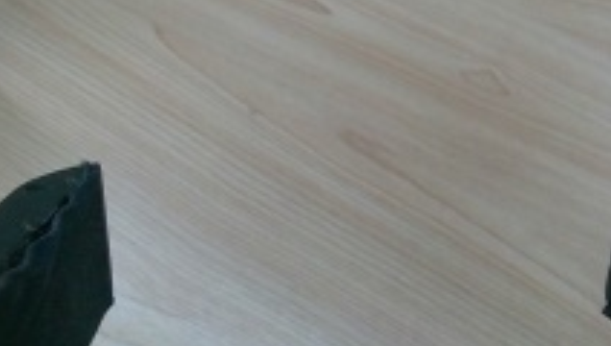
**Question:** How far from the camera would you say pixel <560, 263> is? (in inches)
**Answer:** Estimated at 8.9 in.

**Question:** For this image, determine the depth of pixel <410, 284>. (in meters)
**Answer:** 0.216 m.

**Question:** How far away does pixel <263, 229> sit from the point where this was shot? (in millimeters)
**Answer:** Its depth is about 220 mm.

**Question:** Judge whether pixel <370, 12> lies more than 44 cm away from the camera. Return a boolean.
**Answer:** False

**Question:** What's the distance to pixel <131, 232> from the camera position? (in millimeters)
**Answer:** Maybe 215 mm.

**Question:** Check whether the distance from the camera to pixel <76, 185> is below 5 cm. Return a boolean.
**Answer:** False

